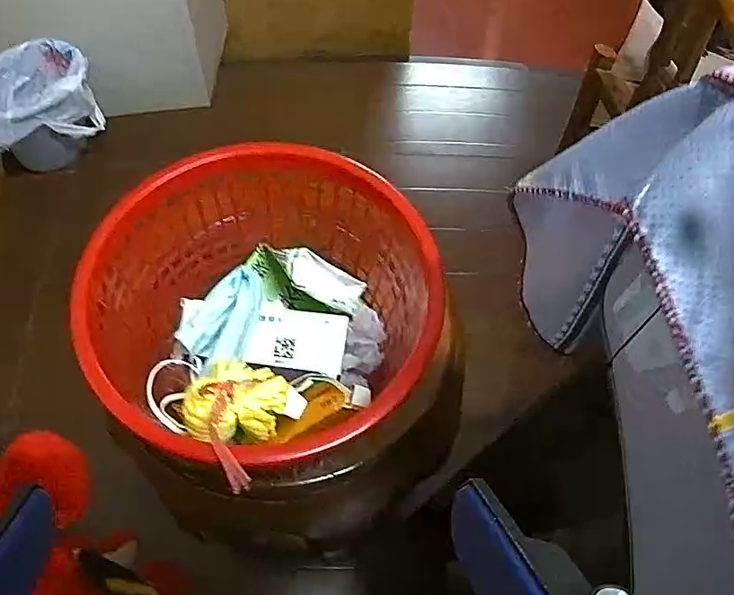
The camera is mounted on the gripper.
far object the blue face mask vs the surface at (x=77, y=218): The surface at (x=77, y=218).
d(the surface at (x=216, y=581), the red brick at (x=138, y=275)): Not in this picture.
farther-by the surface at (x=507, y=128) vs the surface at (x=313, y=201): 0.928 metres.
